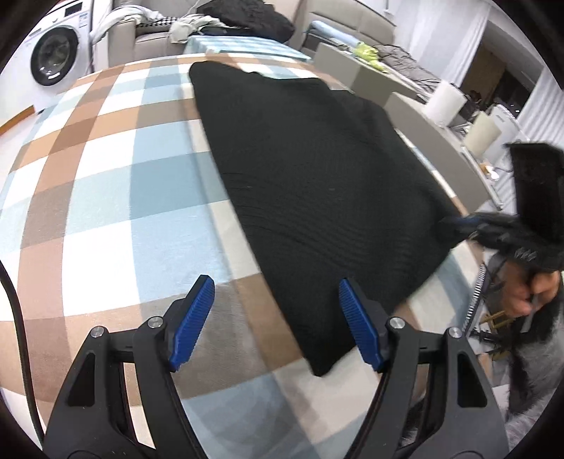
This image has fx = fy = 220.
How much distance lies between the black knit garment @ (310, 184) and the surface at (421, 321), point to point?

Approx. 16.6 centimeters.

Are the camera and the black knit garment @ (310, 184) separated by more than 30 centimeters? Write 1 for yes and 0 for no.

0

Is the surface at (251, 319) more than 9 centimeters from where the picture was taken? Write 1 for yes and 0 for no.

1

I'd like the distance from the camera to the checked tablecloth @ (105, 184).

Approx. 16.0 centimeters.

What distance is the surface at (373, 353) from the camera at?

Approx. 6.4 centimeters.

